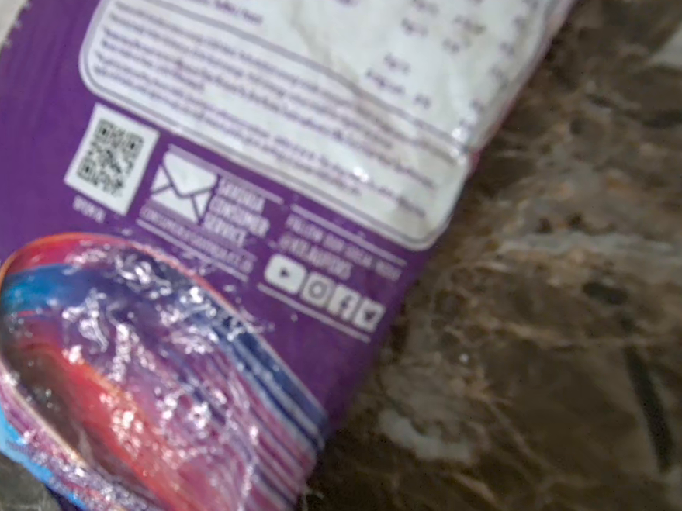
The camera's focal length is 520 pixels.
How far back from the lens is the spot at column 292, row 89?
0.070 m.
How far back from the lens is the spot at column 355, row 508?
0.095 m.
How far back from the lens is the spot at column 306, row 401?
0.072 m.
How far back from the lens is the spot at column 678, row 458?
0.083 m.
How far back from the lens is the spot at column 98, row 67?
0.075 m.
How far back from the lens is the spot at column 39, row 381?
0.076 m.
